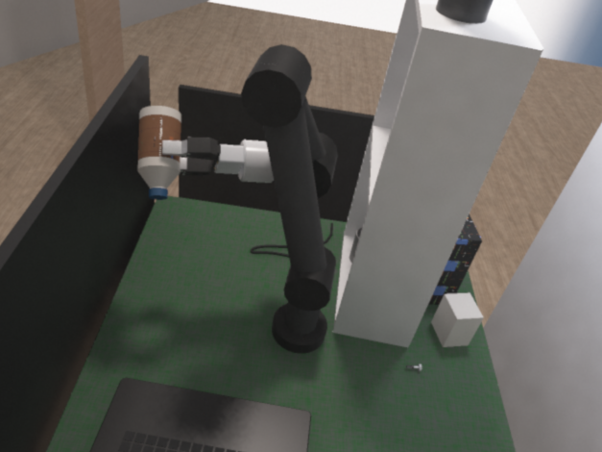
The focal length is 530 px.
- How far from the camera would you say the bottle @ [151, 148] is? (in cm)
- 85 cm.
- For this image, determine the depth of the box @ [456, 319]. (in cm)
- 108 cm.
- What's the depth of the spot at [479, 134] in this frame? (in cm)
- 79 cm.
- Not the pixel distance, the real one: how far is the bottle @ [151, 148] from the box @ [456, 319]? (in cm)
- 68 cm.
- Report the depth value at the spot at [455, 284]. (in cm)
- 119 cm.
